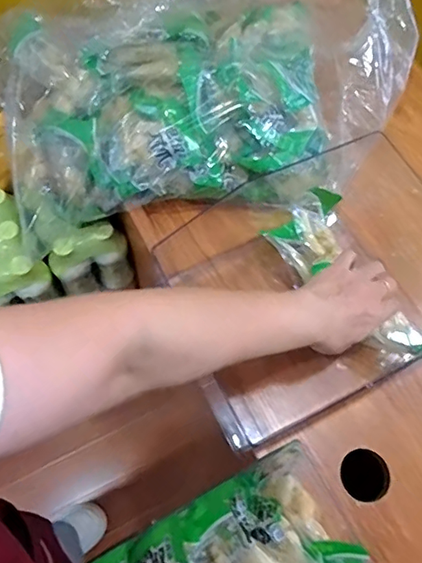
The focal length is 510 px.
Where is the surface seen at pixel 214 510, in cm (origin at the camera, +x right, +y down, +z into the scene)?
(0.3, 18.8, 42.3)

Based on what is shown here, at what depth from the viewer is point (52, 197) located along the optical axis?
25.28 inches

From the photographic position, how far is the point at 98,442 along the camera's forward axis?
48.61 inches

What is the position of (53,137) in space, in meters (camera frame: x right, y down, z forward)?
(-0.199, -0.181, 0.640)

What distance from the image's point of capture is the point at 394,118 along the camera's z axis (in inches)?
28.50

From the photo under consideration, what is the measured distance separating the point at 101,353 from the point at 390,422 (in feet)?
1.320

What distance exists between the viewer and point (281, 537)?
0.424 meters

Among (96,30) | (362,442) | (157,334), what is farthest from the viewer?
(96,30)

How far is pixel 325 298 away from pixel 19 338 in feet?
0.944

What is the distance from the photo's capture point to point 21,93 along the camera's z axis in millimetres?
631

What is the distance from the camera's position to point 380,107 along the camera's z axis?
64.3 centimetres

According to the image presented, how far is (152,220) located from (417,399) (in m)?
0.377

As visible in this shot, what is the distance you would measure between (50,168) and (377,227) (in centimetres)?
41.8

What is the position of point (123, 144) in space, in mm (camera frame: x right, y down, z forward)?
(-101, -159, 590)

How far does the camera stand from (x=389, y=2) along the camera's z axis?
0.671 m

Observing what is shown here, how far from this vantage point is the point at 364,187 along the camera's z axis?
25.21 inches

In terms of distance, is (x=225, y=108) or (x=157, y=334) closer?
(x=157, y=334)

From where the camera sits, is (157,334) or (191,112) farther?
(191,112)

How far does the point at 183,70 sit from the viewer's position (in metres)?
0.591

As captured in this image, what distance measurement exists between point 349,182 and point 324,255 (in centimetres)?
13.1

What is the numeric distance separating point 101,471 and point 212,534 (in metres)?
0.872

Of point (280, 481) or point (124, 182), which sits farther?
point (124, 182)

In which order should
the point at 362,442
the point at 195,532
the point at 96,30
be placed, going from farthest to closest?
the point at 96,30 → the point at 362,442 → the point at 195,532
